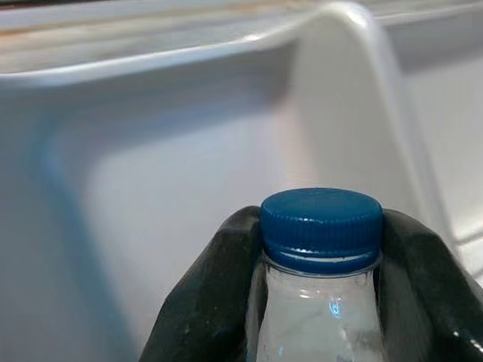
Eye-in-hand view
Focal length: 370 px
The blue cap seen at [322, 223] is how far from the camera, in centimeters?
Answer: 7.7 centimeters.
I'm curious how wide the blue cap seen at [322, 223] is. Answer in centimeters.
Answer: 2.7 centimeters.
